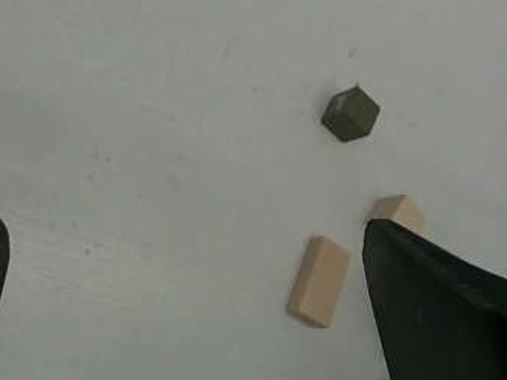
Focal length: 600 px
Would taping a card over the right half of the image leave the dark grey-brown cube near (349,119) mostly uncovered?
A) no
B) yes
A)
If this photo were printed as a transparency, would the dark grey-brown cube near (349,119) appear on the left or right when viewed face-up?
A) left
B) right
B)
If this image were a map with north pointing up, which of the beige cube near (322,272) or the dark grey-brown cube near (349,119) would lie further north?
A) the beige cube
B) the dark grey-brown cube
B)
